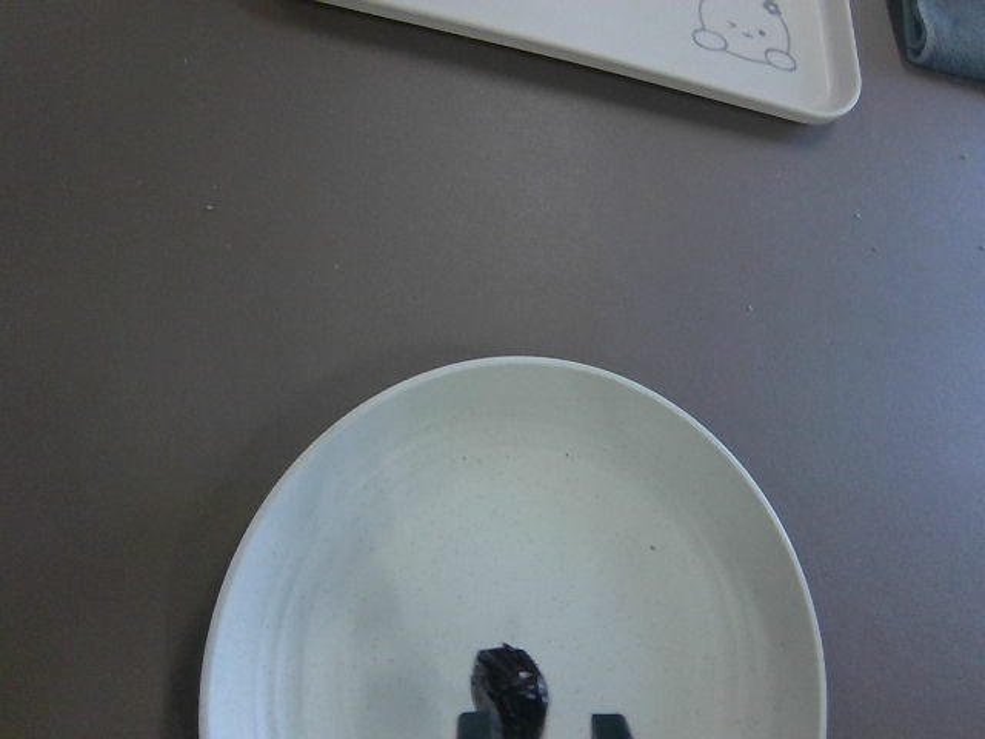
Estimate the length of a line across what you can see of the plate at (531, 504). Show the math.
True size ~ 18.6 cm
Edges: (239, 548), (791, 548)
Size in the image = 791 - 239 = 552 px
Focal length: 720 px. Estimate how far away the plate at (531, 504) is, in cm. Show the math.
Depth = focal length * true size / size in the image = 720 * 18.6 / 552 = 24.3 cm
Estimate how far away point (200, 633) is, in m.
0.219
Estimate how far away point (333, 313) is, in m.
0.262
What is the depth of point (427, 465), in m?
0.248
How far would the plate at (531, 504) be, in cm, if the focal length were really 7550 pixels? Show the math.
Depth = focal length * true size / size in the image = 7550 * 18.6 / 552 = 254.4 cm
